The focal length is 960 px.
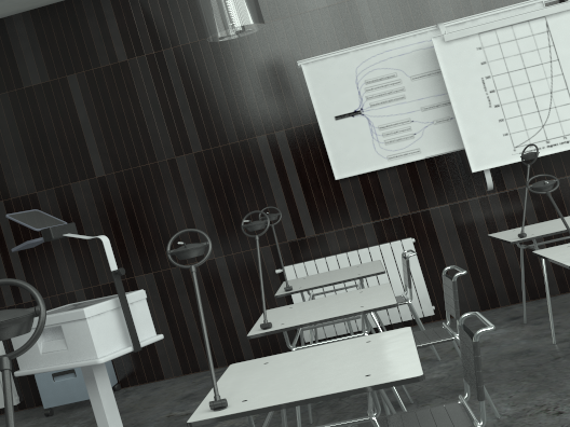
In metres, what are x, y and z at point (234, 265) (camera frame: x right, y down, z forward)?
(-0.41, 0.43, 7.79)

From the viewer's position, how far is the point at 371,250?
7.63m

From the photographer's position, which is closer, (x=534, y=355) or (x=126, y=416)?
(x=534, y=355)

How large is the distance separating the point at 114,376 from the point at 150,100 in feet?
7.56

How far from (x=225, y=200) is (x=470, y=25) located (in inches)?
93.1

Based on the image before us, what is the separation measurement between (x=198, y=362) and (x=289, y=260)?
1.14 m

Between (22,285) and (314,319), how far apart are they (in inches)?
117

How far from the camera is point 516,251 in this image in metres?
7.63

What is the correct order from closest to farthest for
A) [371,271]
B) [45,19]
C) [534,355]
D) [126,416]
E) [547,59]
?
[534,355] < [371,271] < [126,416] < [547,59] < [45,19]

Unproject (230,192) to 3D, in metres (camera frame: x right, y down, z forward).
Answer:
(-0.45, -0.17, 7.77)

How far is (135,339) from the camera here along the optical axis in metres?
4.86

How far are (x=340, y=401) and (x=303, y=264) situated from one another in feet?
7.11

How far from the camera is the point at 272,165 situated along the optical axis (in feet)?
25.4

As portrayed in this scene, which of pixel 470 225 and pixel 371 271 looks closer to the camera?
pixel 371 271

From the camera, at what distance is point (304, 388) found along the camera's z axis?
2893 millimetres

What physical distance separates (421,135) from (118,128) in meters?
2.45

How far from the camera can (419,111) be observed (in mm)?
7613

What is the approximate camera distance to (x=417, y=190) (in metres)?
7.67

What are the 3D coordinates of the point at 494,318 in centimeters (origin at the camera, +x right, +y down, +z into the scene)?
(154, 78, 724)

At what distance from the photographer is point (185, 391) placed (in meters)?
7.13

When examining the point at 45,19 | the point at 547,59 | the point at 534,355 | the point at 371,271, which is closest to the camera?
the point at 534,355

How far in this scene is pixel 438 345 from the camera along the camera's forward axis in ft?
21.9

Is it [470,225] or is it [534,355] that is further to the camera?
[470,225]
